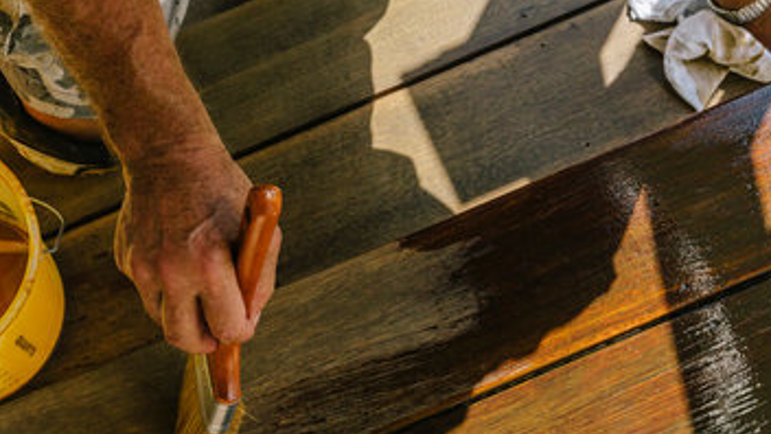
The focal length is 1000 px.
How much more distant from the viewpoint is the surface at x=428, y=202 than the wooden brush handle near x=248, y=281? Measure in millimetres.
226 millimetres.
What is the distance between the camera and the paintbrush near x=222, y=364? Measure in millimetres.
646 millimetres.
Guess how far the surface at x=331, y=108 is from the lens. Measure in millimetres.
865 millimetres.
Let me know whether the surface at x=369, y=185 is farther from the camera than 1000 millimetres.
No.
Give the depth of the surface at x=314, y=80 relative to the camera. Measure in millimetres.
875 millimetres.
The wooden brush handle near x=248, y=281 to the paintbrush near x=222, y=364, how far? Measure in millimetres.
67 millimetres.
